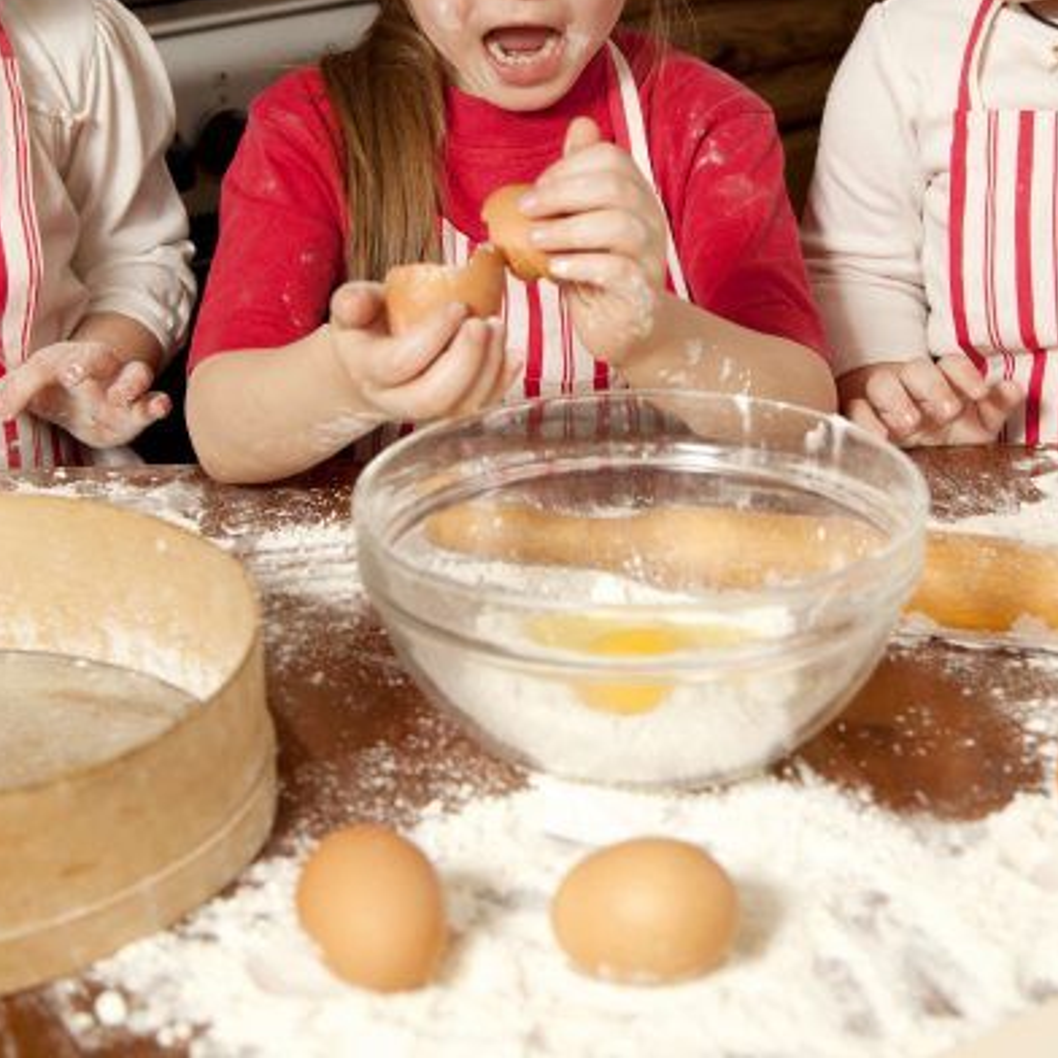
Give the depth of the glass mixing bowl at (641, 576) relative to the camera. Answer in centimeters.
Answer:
125.8 centimeters
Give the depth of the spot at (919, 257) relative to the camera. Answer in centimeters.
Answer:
166.4 centimeters
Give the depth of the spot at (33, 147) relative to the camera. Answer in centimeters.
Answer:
161.5 centimeters
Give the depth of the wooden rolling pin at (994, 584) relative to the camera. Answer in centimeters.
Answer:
124.5 centimeters
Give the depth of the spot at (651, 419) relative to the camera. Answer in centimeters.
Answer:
131.3 centimeters
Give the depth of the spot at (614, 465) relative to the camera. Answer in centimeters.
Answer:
130.5 centimeters
